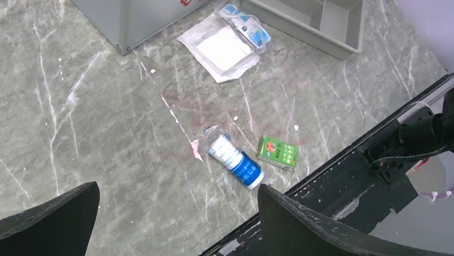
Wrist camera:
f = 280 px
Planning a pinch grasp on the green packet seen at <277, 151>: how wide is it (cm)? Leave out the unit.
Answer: 3.8
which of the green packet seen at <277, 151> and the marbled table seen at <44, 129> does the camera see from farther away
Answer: green packet
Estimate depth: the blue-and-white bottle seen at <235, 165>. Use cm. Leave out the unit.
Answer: 37.6
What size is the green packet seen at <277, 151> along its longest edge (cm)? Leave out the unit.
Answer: 6.1
